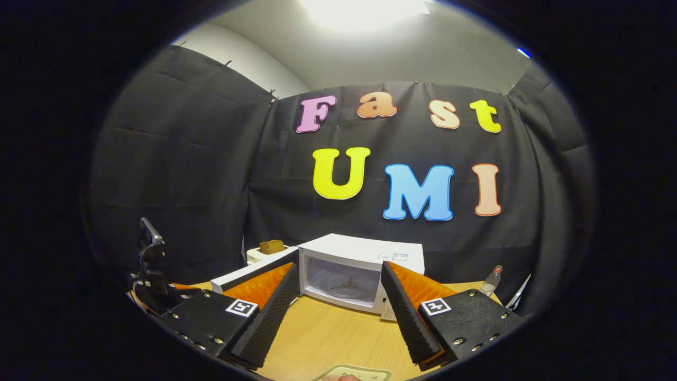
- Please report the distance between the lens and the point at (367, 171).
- 84.6 cm
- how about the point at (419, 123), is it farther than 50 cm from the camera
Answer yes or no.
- yes
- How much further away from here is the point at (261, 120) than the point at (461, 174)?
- 46.8 cm
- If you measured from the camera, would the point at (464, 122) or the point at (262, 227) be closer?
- the point at (464, 122)
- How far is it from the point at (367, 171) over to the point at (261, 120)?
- 98.7 cm
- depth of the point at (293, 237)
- 94.5 cm
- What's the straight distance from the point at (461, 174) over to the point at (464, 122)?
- 35.4 cm
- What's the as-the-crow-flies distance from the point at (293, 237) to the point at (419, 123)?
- 102.3 cm
